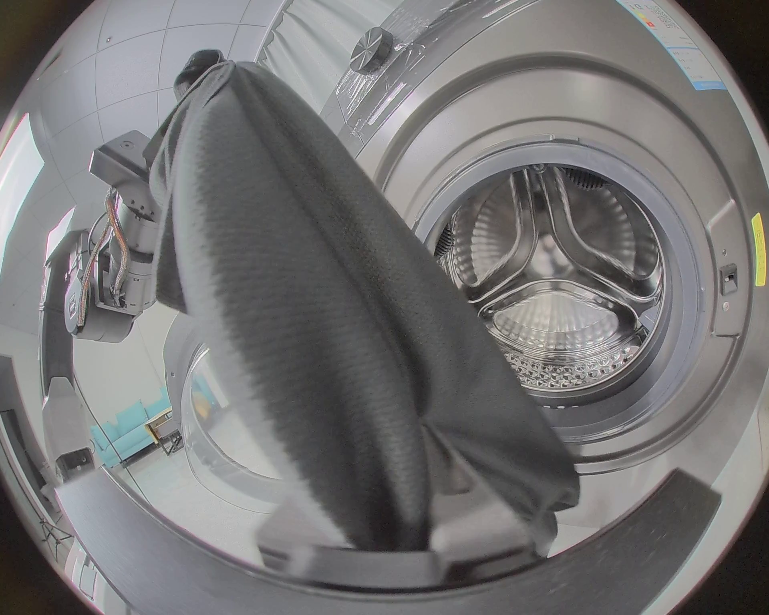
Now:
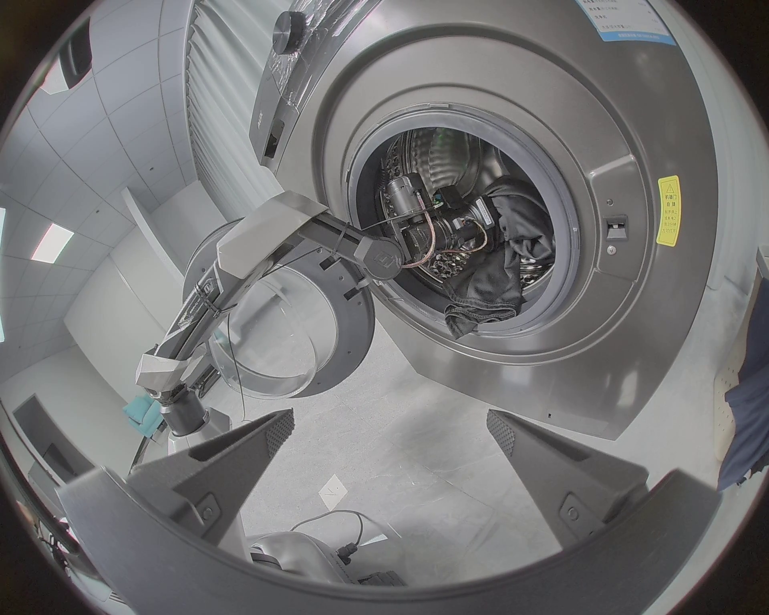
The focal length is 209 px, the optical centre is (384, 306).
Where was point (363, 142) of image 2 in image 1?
[448, 181]
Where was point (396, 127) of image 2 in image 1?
[505, 161]
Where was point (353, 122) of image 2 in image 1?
[435, 159]
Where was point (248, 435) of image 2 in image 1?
on the gripper
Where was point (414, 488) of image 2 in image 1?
out of view
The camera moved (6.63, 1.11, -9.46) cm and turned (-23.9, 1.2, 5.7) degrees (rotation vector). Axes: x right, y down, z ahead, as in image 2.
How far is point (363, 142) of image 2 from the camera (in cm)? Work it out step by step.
Same point in image 1: (448, 181)
Lens distortion: too large to triangulate
Depth ≈ 20.3 cm
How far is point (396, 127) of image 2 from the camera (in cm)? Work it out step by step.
Same point in image 1: (505, 161)
Lens distortion: too large to triangulate
Depth ≈ 16.6 cm
